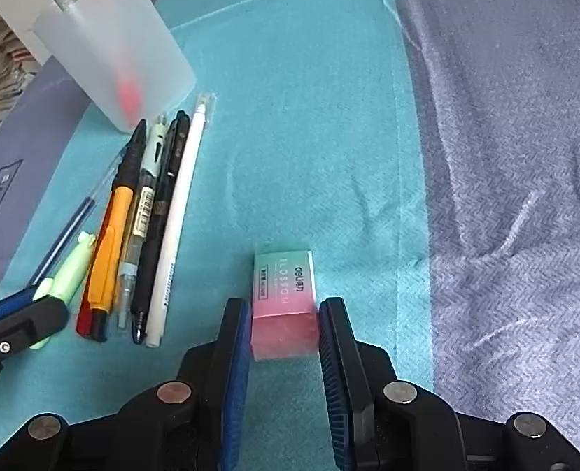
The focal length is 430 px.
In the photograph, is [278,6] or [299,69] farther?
[278,6]

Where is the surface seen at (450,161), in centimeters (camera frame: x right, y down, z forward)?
(6.5, -2.9, 16.4)

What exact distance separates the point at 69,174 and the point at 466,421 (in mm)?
283

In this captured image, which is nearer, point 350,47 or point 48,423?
point 48,423

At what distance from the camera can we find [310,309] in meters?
0.125

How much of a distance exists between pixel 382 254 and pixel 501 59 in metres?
0.121

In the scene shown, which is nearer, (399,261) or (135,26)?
(399,261)

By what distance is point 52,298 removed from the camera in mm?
186

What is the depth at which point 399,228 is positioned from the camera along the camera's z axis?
0.514 feet

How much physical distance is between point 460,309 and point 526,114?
9.4cm

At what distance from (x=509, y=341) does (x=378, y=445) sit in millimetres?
68

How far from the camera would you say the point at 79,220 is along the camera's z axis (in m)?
0.237

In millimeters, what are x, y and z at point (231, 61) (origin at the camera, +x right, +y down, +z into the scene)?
(-39, -115, 268)

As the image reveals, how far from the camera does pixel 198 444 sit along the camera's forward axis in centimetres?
7.4

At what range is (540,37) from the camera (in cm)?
18.1

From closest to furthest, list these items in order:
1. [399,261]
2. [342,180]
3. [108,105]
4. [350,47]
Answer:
1. [399,261]
2. [342,180]
3. [350,47]
4. [108,105]

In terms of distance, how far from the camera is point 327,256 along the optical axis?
0.531 feet

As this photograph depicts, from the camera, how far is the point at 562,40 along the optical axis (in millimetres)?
174

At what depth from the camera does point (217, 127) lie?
234 mm

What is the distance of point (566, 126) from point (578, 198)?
1.50 inches

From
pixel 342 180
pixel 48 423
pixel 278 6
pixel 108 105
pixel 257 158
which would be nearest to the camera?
pixel 48 423

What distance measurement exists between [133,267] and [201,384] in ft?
0.378

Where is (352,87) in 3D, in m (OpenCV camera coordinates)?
(0.032, -0.076, 0.210)
